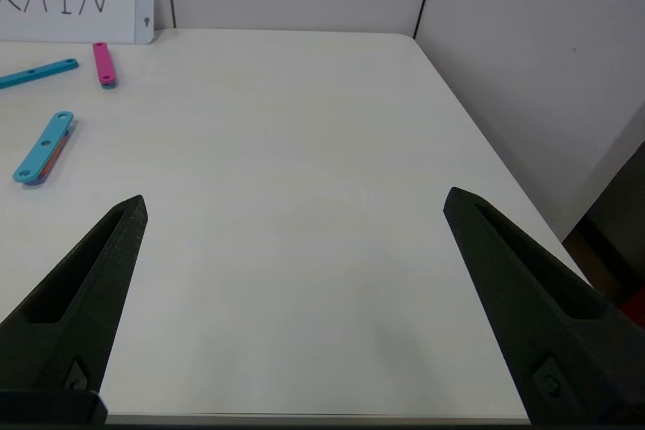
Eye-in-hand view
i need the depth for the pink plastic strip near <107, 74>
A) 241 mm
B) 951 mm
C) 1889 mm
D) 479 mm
D) 479 mm

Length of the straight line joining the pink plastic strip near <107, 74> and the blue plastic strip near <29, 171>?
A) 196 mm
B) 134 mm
A) 196 mm

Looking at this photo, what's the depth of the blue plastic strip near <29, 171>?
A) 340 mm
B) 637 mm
A) 340 mm

